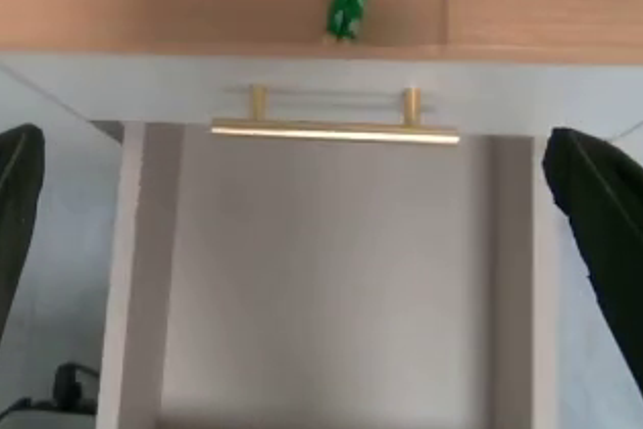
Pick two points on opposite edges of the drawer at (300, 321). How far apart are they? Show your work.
Real size ≈ 35.2 cm
Endpoints: (106, 317), (555, 327)
Size in the image = √((555 - 106)² + (327 - 317)²) = 449 px
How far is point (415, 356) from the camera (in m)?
0.646
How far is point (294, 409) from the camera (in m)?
0.661
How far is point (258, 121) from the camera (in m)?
0.419
